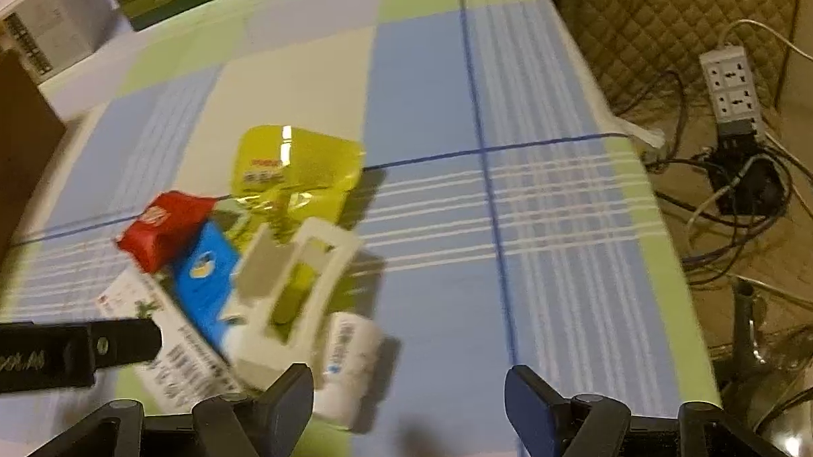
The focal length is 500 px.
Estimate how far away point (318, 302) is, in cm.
22.0
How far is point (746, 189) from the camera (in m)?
0.573
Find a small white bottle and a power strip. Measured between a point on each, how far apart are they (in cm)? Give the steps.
Small white bottle: at (351, 349), depth ≈ 21.2 cm
Power strip: at (728, 74), depth ≈ 58.6 cm
Difference in the image plane ≈ 57.1 cm
Depth difference = 58.6 - 21.2 = 37.4 cm
Distance = √(difference in the image plane² + depth difference²) = √(57.1² + 37.4²) = 68.3 cm
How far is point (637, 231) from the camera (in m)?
0.244
